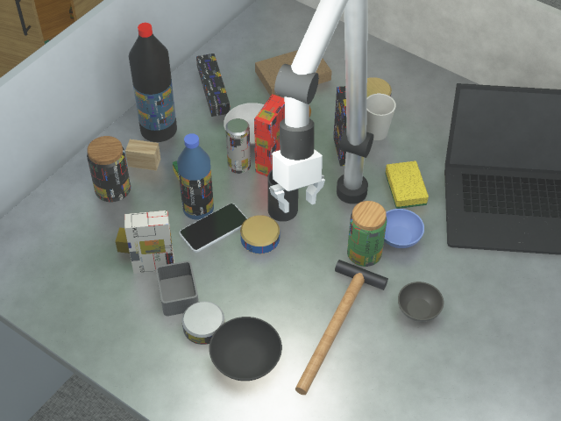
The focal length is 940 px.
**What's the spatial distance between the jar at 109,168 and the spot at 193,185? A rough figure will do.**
around 0.2 metres

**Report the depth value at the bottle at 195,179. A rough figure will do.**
around 2.0 metres

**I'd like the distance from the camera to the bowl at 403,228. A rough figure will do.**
around 2.1 metres

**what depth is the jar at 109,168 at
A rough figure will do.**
around 2.0 metres

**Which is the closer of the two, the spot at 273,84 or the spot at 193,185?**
the spot at 193,185

